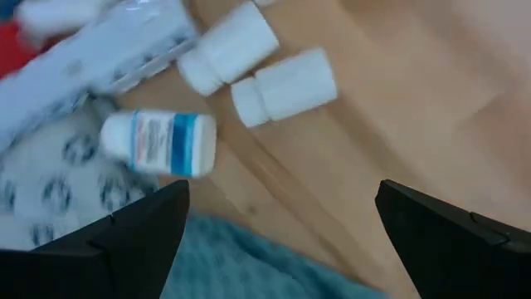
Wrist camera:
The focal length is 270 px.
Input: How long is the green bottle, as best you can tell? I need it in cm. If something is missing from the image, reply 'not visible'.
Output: not visible
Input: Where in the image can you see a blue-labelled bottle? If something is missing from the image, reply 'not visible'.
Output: (158, 142)
